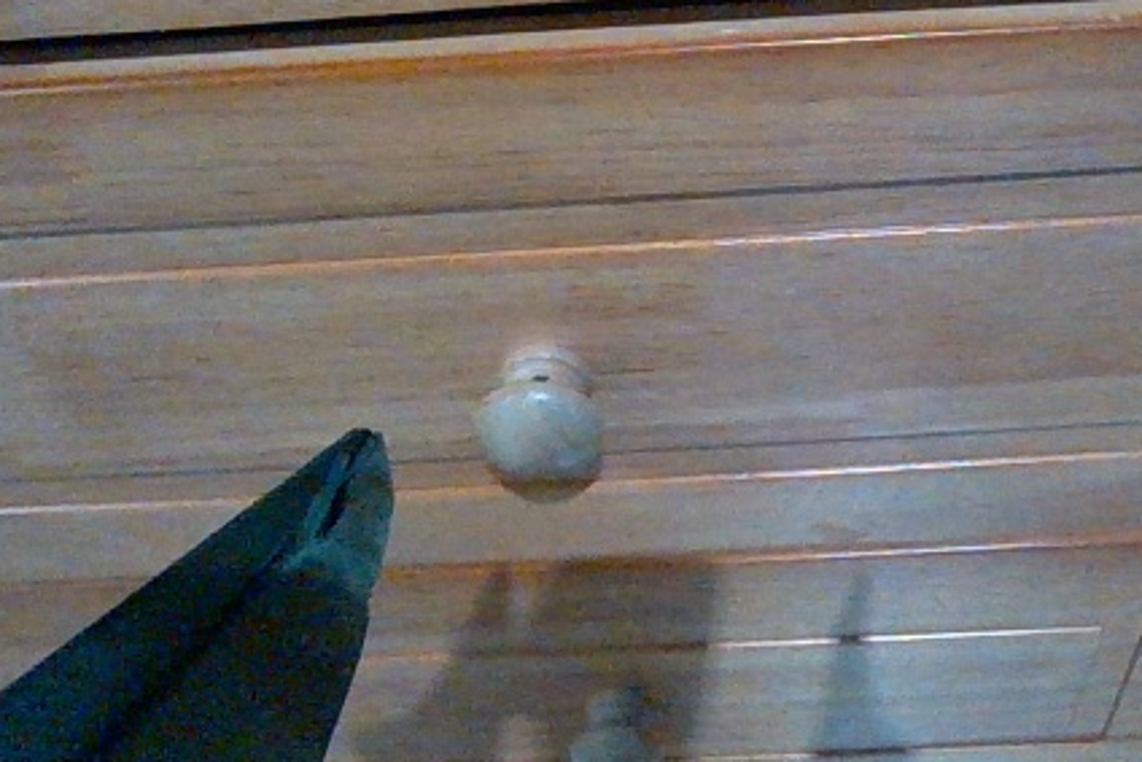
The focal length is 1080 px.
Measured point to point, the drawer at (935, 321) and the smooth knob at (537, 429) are seventy-six millimetres apart.
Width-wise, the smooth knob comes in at twenty-three millimetres.
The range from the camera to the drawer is two hundred millimetres.
